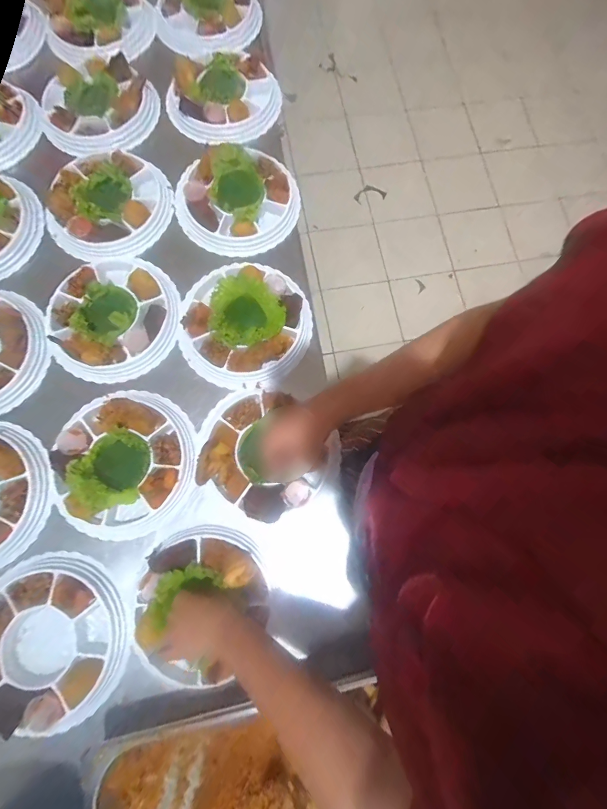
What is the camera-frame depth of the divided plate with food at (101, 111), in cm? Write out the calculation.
Edges: (40, 105), (161, 105)
Physical size parallel to the image plane: about 23.8 cm
Size in pixels = 161 - 40 = 121 px
Focal length: about 350 px
Distance from the camera = focal length * physical size / size in pixels = 350 * 23.8 / 121 = 68.8 cm
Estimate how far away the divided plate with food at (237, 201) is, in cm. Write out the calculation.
Edges: (174, 201), (300, 201)
Physical size parallel to the image plane: about 23.4 cm
Size in pixels = 300 - 174 = 126 px
Distance from the camera = focal length * physical size / size in pixels = 350 * 23.4 / 126 = 65.0 cm
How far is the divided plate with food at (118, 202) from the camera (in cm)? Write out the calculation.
Edges: (45, 207), (173, 207)
Physical size parallel to the image plane: about 23.5 cm
Size in pixels = 173 - 45 = 128 px
Distance from the camera = focal length * physical size / size in pixels = 350 * 23.5 / 128 = 64.3 cm
